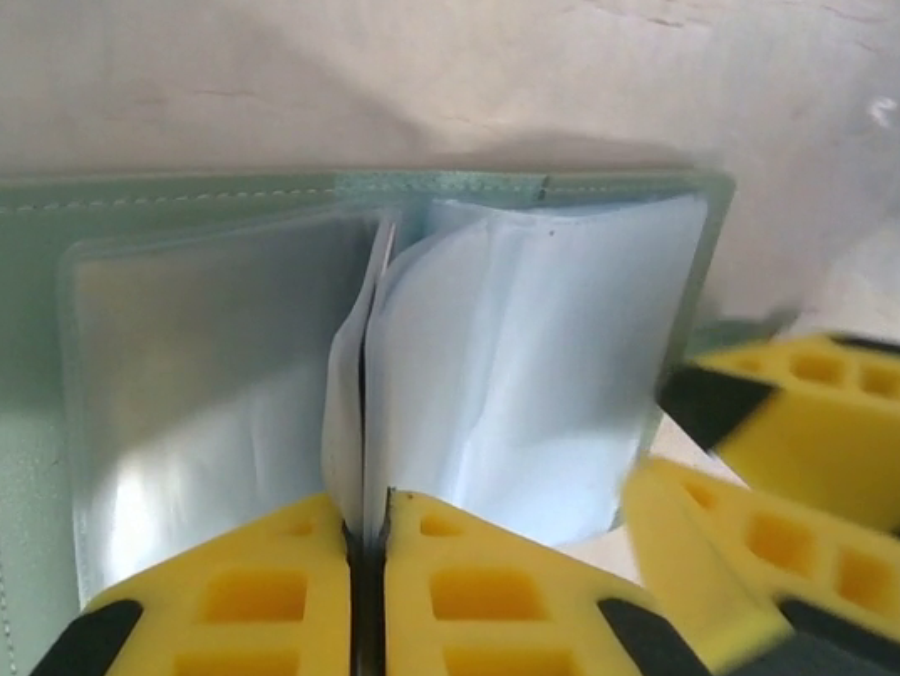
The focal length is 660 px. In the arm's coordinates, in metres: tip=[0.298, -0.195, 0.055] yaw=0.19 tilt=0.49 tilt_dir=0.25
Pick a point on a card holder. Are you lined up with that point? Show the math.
Card holder: pixel (5, 237)
Spot straight below the gripper: (283, 413)
Offset right in the image: about -0.038 m
Offset up in the image: about 0.038 m
Image right, in the arm's axes = (cos(yaw), sin(yaw)) = (cos(0.19), sin(0.19)) = (0.982, 0.189)
Image up, in the arm's axes = (-sin(yaw), cos(yaw)) = (-0.189, 0.982)
Move = offset right * image right + offset up * image up = -0.038 * (0.982, 0.189) + 0.038 * (-0.189, 0.982) = (-0.044, 0.030) m
Target = tip + move = (0.298, -0.195) + (-0.044, 0.030) = (0.254, -0.165) m
Distance to move = sqrt((-0.044)^2 + 0.030^2) = 0.053 m
Lined up (within 0.02 m)? 0.053 >= 0.02, so no
